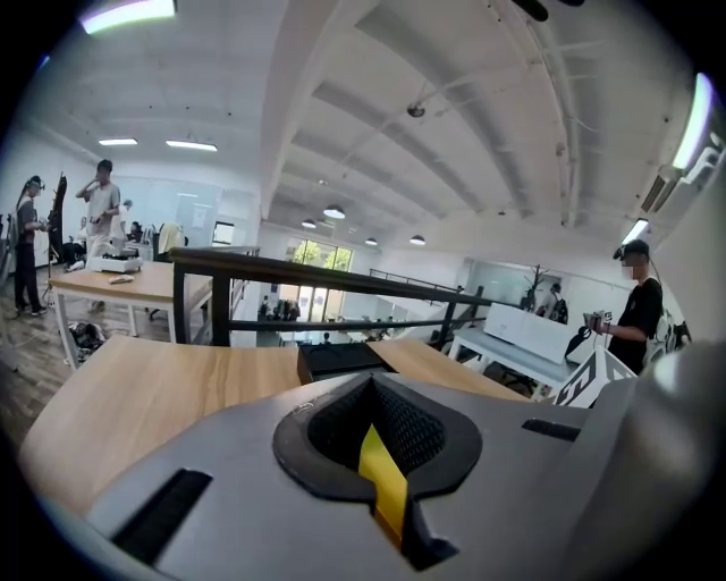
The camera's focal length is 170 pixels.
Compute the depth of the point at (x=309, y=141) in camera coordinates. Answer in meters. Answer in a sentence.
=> From the viewpoint of this photo, the point at (x=309, y=141) is 2.987 meters away.
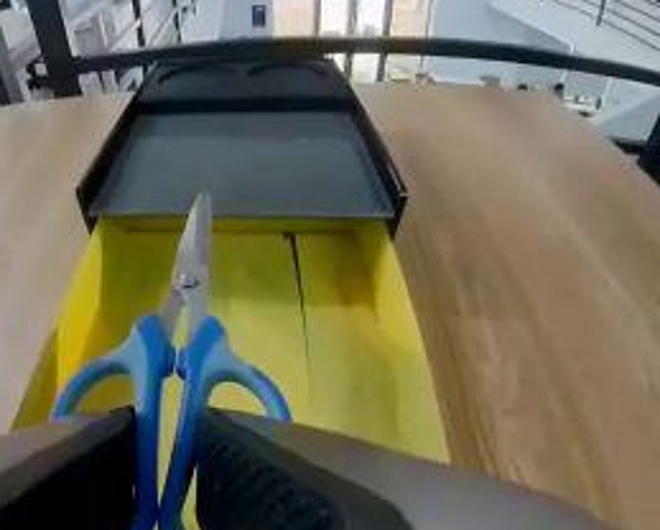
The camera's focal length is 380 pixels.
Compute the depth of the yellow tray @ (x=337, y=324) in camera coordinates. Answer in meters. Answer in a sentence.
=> From the viewpoint of this photo, the yellow tray @ (x=337, y=324) is 0.245 meters away.
